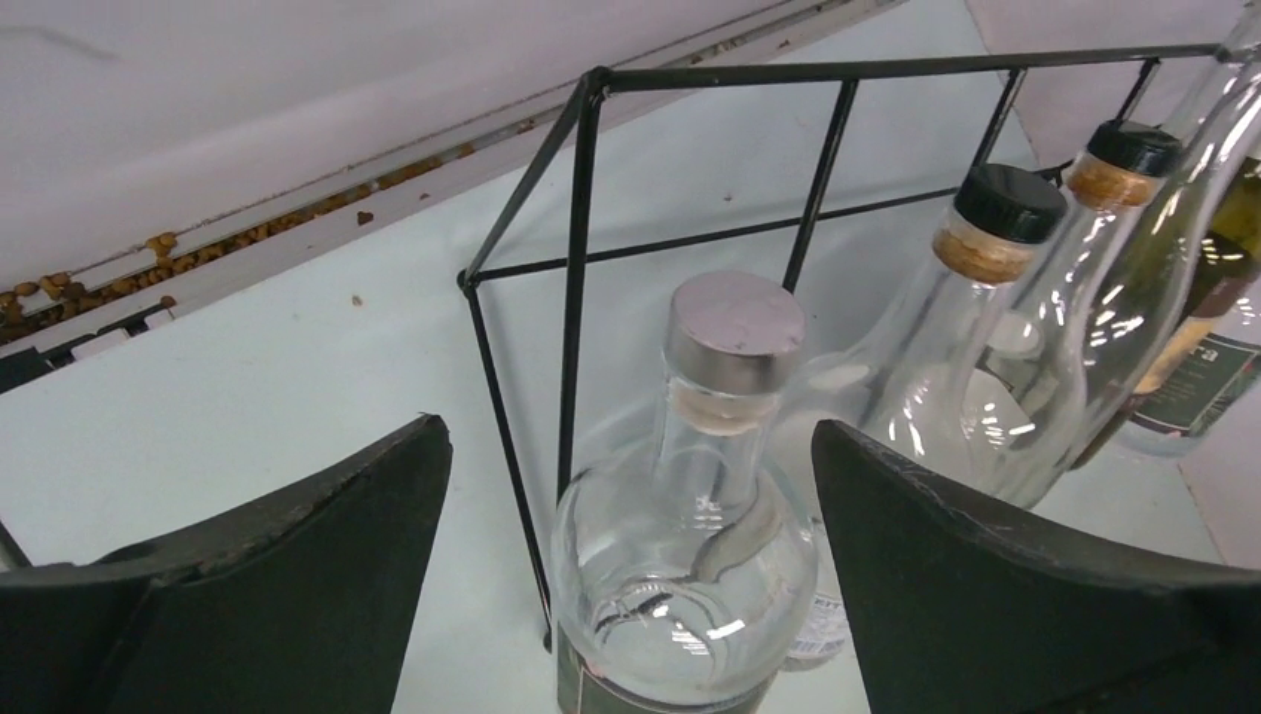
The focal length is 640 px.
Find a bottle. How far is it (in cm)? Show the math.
Location: (684, 558)
Edges: (565, 493), (790, 493)
Apparent size = 790 − 565 = 225 px
True size ≈ 7.4 cm
Distance from the camera = focal length × true size ÷ apparent size = 640 × 7.4 ÷ 225 = 21.0 cm
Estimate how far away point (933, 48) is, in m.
0.513
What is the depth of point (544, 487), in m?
0.338
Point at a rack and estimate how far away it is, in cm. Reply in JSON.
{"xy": [605, 82], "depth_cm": 14.6}
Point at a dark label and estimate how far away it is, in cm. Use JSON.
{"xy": [1211, 380], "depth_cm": 41.0}
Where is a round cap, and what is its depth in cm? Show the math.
Location: (738, 319)
Edges: (669, 323), (802, 343)
Apparent size = √((802 − 669)² + (343 − 323)²) = 134 px
True size ≈ 3.0 cm
Distance from the camera = focal length × true size ÷ apparent size = 640 × 3.0 ÷ 134 = 14.3 cm
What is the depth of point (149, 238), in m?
0.315
